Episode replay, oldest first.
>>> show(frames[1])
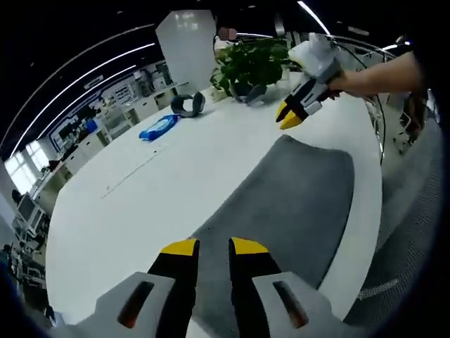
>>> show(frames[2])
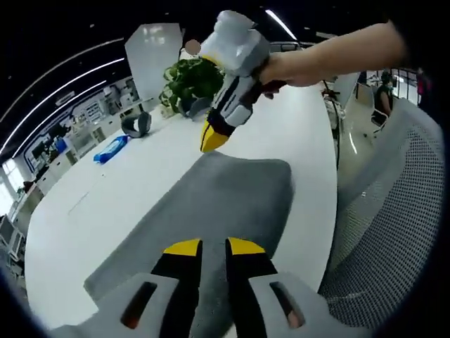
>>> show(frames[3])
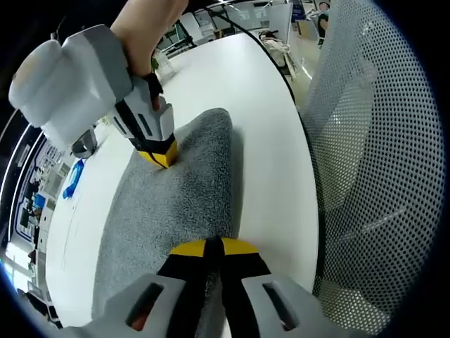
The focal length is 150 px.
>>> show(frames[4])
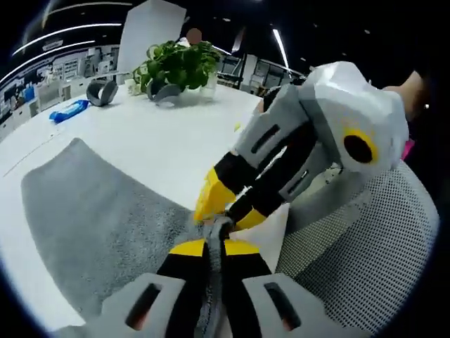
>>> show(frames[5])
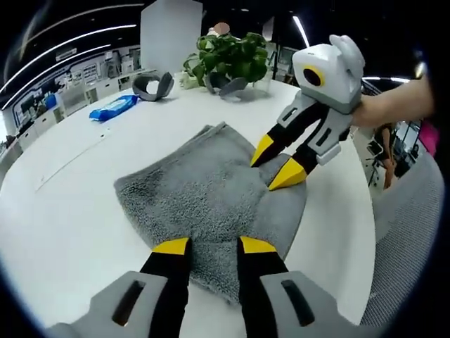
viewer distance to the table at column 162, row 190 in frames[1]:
30.6 centimeters
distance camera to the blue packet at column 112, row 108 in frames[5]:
35.5 centimeters
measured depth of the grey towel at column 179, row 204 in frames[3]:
13.3 centimeters
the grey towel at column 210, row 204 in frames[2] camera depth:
22.8 centimeters
